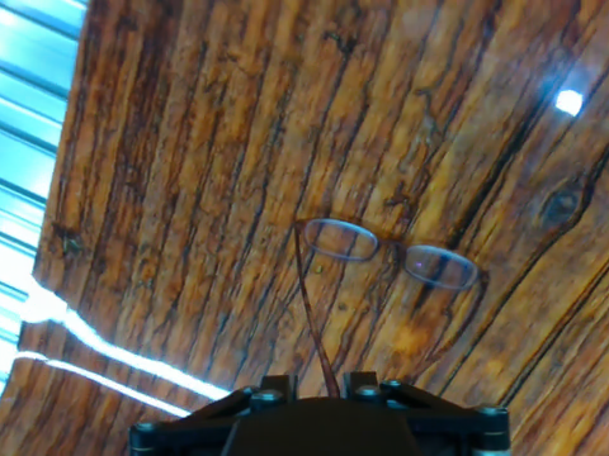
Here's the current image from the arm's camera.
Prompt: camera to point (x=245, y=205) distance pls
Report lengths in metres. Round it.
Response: 0.39

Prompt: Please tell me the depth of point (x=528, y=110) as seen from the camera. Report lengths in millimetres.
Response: 342

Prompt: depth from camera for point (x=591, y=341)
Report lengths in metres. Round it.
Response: 0.39

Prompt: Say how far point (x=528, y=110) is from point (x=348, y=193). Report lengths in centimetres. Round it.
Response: 12

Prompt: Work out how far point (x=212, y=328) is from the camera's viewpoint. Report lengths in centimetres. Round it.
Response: 43

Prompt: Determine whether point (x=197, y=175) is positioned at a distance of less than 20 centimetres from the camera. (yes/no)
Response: No.

